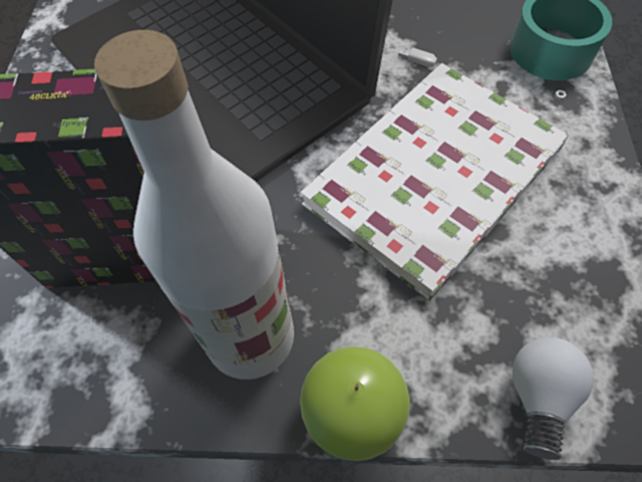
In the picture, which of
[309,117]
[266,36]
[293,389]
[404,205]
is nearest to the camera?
[293,389]

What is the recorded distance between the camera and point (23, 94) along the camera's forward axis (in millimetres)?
334

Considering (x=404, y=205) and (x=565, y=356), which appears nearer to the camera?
(x=565, y=356)

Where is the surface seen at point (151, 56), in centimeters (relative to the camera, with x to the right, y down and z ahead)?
(-6.2, -6.7, 19.7)

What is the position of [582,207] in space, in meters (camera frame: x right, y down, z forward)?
(0.250, -0.032, 0.515)

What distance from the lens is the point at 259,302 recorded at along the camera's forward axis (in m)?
0.328

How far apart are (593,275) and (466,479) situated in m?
0.954

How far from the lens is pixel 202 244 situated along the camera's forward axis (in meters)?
0.264

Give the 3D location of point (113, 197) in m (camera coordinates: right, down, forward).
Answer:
(-0.142, -0.030, 0.368)

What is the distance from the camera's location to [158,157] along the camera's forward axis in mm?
224

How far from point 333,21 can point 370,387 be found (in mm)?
376

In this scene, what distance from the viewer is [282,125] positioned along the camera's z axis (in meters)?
0.556

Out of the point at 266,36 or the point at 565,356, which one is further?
the point at 266,36

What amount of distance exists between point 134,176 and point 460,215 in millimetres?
285

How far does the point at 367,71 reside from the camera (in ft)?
1.819

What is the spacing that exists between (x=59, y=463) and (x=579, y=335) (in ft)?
4.226

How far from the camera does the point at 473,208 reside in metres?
0.492

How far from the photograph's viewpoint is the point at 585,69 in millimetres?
594

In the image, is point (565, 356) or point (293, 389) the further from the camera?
point (293, 389)

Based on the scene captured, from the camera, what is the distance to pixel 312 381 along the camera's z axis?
1.241 feet

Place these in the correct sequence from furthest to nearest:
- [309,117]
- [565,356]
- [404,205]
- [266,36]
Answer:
1. [266,36]
2. [309,117]
3. [404,205]
4. [565,356]

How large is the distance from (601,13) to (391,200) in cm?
32.4

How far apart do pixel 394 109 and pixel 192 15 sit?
0.282m
